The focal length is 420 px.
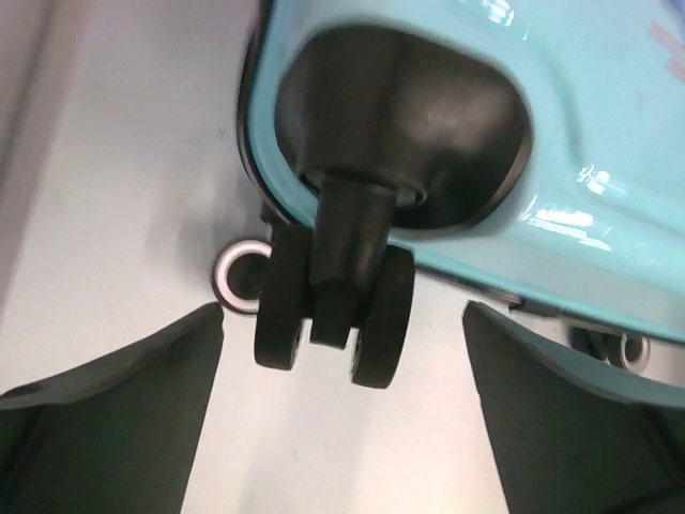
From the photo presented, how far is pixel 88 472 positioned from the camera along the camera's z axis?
7.7 centimetres

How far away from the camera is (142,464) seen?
97 mm

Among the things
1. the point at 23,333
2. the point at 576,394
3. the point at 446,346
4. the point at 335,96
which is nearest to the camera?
the point at 576,394

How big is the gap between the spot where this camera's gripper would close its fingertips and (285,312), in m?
0.024

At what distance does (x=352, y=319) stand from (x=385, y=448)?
0.259m

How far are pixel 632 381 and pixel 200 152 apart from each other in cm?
28.9

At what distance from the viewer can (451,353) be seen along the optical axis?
380mm

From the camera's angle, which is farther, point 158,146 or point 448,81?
point 158,146

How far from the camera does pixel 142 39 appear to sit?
28.7cm

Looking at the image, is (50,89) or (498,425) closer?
(498,425)

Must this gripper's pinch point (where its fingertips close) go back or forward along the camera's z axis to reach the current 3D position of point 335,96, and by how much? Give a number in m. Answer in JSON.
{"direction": "back", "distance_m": 0.029}

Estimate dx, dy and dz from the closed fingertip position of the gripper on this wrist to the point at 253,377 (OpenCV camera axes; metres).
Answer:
(-0.067, 0.069, 0.163)

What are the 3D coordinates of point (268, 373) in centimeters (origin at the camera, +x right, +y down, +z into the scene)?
(-5.9, 8.4, 31.7)

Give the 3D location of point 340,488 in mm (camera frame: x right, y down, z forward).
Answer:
(-4, 184, 338)

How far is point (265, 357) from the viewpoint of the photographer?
0.455 ft

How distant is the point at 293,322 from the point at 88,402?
6.5 centimetres

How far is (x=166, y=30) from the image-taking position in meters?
0.292

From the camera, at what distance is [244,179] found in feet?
1.020

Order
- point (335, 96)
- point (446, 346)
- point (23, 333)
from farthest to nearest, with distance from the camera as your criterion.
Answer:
point (446, 346), point (23, 333), point (335, 96)

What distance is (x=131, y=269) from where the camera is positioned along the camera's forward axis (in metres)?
0.284

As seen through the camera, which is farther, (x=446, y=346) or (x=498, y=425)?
(x=446, y=346)

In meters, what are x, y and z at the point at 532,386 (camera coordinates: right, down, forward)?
(0.044, 0.029, 0.099)

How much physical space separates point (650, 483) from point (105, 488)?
0.317ft

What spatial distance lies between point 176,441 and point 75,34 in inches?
11.18

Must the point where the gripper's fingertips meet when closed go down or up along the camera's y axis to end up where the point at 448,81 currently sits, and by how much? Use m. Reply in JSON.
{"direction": "up", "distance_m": 0.071}

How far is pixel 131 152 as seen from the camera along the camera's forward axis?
0.931ft

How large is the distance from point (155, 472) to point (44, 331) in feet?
0.712
